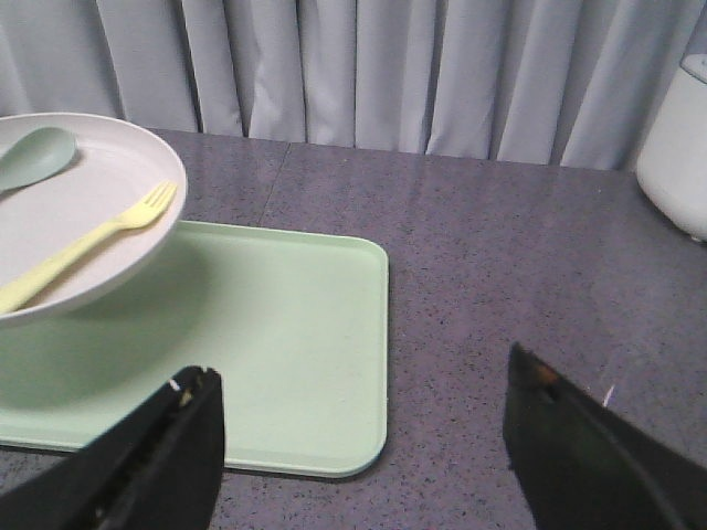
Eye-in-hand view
(1) If objects are stored in an array ordered by image column, with index 0 at the left, which gets index 0: the yellow fork at (150, 207) or the pale grey-green spoon at (40, 154)?
A) the yellow fork
B) the pale grey-green spoon
Solution: B
(2) If someone looked at this image through the back of the sheet, on which side of the yellow fork at (150, 207) would they see the pale grey-green spoon at (40, 154), right or left?
A) right
B) left
Solution: A
